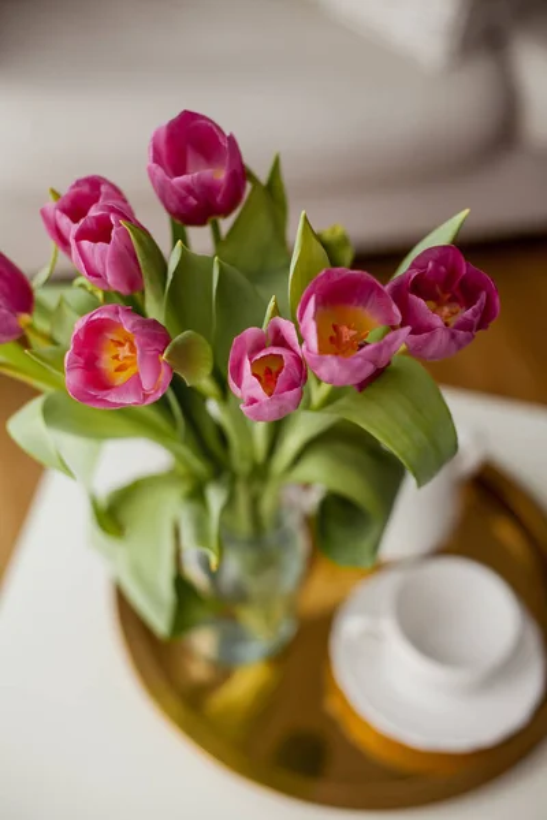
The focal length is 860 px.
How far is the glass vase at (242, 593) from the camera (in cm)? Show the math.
Endpoints: (278, 512), (277, 652)
True size ≈ 12.2 cm
Size in pixels = sqrt((278 - 277)^2 + (652 - 512)^2) = 140 px
Distance = focal length * true size / size in pixels = 860 * 12.2 / 140 = 74.9 cm
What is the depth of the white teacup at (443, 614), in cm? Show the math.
Endpoints: (374, 578), (485, 681)
True size ≈ 12.9 cm
Size in pixels = sqrt((485 - 374)^2 + (681 - 578)^2) = 151 px
Distance = focal length * true size / size in pixels = 860 * 12.9 / 151 = 73.5 cm
